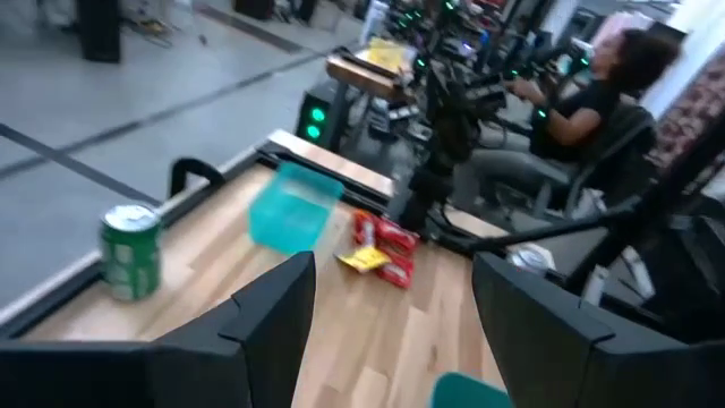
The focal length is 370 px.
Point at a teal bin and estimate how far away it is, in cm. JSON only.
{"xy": [290, 209], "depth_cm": 72.6}
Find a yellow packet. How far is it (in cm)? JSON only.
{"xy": [366, 260], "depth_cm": 65.7}
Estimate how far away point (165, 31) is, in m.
3.835
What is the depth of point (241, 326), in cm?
6.3
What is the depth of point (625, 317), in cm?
77.2
